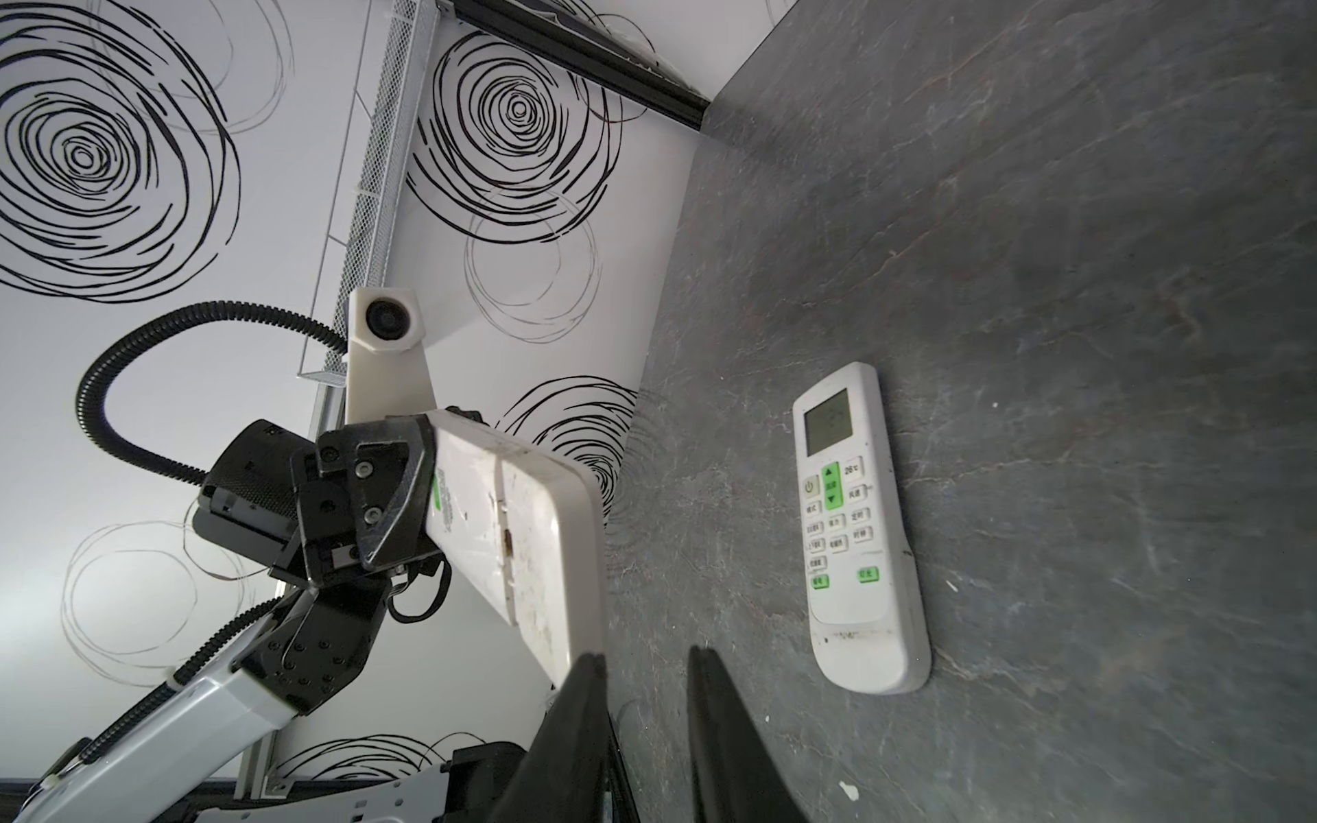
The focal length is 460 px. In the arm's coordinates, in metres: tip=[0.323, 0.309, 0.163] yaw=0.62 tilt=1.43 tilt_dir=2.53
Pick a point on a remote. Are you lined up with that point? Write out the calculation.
Remote: at (861, 581)
Spot straight below the gripper: (1102, 723)
Offset right in the picture: about -0.054 m
Offset up in the picture: about 0.059 m
Picture right, in the arm's axes = (cos(yaw), sin(yaw)) = (cos(0.62), sin(0.62)) = (0.814, 0.581)
Picture up, in the arm's axes = (-sin(yaw), cos(yaw)) = (-0.581, 0.814)
Move = offset right * picture right + offset up * picture up = -0.054 * (0.814, 0.581) + 0.059 * (-0.581, 0.814) = (-0.078, 0.017) m
Goal = tip + move = (0.323, 0.309) + (-0.078, 0.017) = (0.245, 0.326) m
Distance to move = sqrt((-0.078)^2 + 0.017^2) = 0.080 m
Lined up (within 0.02 m)? 0.080 >= 0.02, so no
